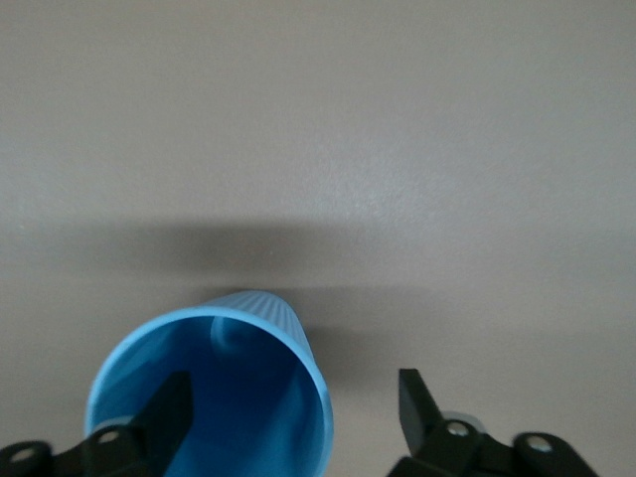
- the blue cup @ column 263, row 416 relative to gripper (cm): left 1.8, down 3.4, forward 2.8
